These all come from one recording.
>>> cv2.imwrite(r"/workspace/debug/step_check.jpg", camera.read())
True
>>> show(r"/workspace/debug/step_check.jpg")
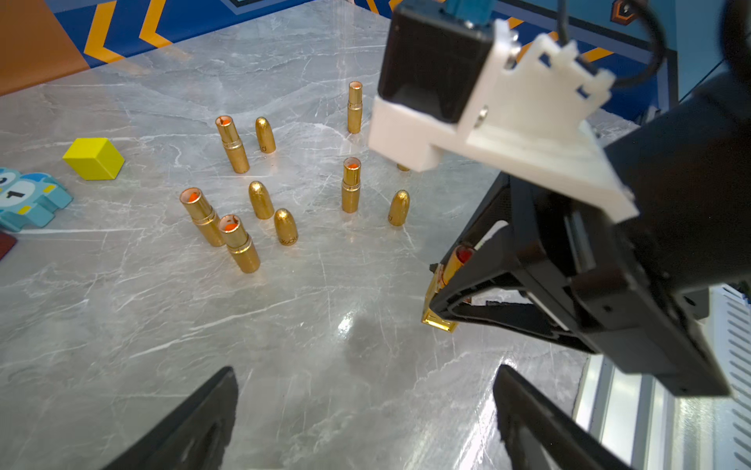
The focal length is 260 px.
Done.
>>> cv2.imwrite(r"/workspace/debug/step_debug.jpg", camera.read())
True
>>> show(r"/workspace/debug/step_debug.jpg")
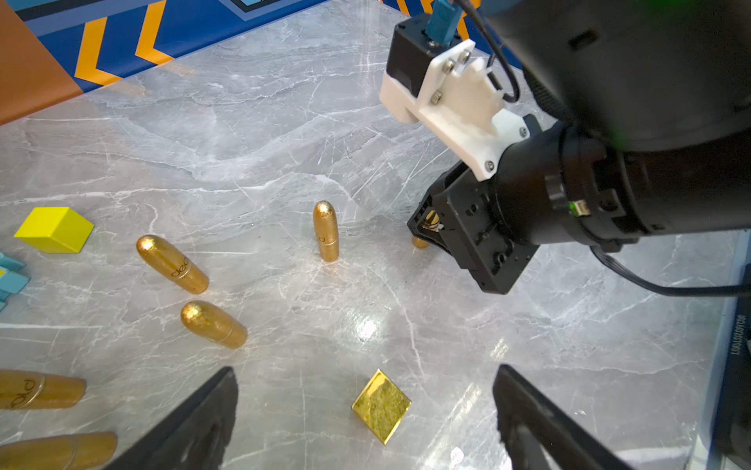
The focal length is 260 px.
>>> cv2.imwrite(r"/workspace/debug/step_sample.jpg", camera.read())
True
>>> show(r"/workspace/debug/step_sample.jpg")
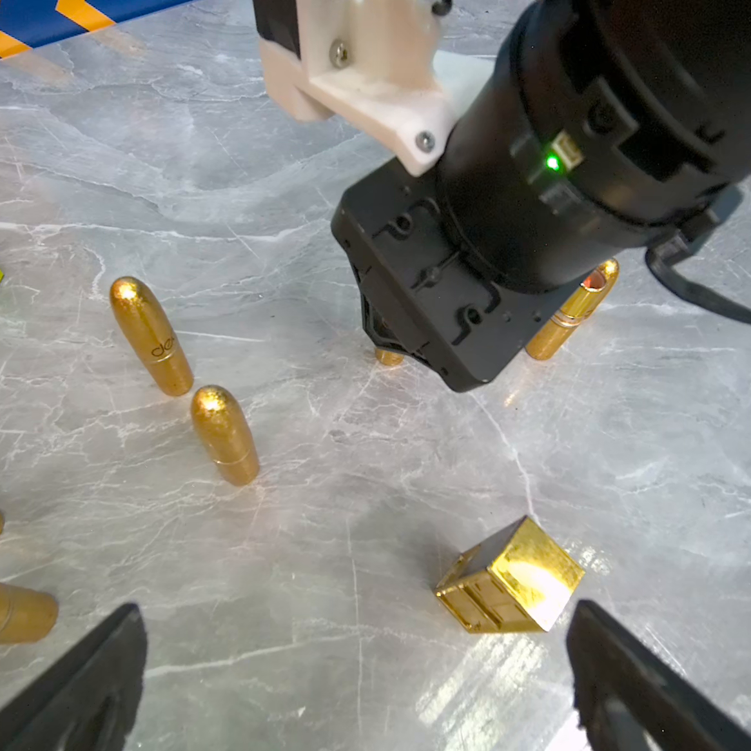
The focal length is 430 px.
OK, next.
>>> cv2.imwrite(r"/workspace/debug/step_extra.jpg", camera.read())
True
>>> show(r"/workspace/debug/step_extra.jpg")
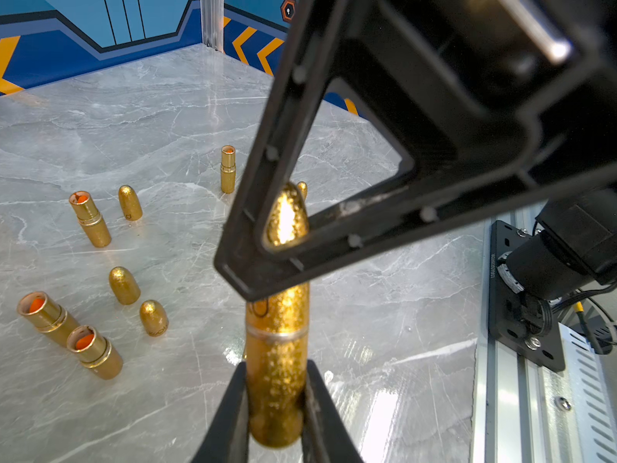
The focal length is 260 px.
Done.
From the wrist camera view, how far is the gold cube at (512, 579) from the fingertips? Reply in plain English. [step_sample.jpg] Looks like 59 mm.
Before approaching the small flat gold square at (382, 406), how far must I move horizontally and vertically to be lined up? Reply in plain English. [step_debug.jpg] 7 mm right and 46 mm down, roughly.
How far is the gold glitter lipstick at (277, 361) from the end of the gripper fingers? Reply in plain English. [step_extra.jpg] 26 mm, roughly.
